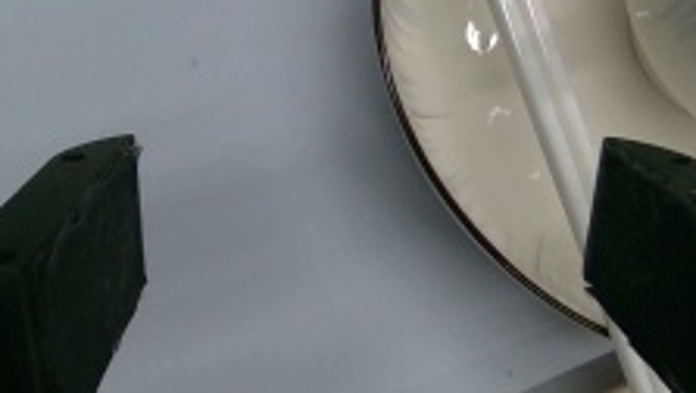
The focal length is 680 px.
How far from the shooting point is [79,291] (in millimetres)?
78

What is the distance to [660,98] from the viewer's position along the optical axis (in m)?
0.221

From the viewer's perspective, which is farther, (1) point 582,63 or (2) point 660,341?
(1) point 582,63

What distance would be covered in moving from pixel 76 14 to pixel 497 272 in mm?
141

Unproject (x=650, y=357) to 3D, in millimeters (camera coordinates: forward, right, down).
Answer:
(94, 41, 22)

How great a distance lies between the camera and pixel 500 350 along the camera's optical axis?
19.3 cm

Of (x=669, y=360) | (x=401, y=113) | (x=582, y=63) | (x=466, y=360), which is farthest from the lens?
(x=582, y=63)

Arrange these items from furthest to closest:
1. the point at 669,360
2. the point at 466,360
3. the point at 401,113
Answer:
the point at 466,360, the point at 401,113, the point at 669,360

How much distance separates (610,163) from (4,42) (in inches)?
6.22

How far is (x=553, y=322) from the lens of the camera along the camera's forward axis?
0.656ft

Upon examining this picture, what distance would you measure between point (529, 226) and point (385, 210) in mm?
41

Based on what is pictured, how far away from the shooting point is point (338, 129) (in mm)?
198

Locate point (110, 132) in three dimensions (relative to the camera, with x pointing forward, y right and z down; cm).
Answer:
(18.1, -6.4, -1.7)

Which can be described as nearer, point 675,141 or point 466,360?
point 466,360

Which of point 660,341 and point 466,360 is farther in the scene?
point 466,360

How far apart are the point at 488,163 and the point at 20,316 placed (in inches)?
6.01

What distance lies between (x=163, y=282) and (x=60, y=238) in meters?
0.104

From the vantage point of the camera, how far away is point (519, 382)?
0.632 feet

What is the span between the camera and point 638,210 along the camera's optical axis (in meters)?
0.094

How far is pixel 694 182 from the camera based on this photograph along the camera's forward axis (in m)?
0.091

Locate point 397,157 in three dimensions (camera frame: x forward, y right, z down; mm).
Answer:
(201, 15, -12)

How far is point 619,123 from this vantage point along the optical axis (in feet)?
0.703

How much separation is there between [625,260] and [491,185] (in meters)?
0.101
